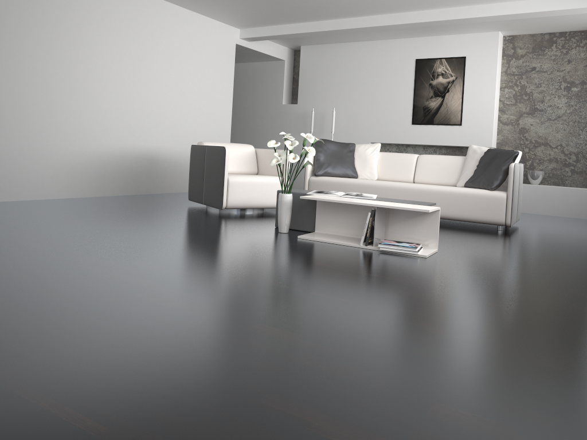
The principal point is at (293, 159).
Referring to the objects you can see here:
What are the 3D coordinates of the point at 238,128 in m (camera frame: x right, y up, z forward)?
(-1.03, 0.59, 9.49)

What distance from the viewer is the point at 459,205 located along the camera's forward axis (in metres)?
4.97

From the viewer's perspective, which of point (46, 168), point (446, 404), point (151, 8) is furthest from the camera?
point (151, 8)

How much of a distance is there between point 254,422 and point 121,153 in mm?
5306

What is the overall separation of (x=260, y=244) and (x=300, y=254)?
382 millimetres

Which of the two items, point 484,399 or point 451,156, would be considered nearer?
point 484,399

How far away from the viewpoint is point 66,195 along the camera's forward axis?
5.48 meters

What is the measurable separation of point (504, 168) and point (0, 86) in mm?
4902

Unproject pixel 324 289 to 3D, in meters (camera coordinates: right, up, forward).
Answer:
(0.15, -0.62, 2.40)

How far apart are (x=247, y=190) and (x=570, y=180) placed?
15.1ft

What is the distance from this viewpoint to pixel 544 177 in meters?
6.99

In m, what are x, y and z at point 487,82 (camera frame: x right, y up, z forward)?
(2.75, 1.09, 7.14)

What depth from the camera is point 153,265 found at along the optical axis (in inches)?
105

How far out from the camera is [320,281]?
2.54m

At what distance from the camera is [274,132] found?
356 inches

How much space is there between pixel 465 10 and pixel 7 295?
5634 mm

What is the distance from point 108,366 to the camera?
1.44m

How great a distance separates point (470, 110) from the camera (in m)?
7.26

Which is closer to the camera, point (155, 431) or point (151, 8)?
point (155, 431)

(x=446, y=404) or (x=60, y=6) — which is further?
(x=60, y=6)

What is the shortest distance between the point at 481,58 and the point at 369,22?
5.86 feet

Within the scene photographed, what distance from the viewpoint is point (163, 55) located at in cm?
653

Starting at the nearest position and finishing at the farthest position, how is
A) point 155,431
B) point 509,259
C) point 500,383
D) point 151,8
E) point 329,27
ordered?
point 155,431 < point 500,383 < point 509,259 < point 151,8 < point 329,27
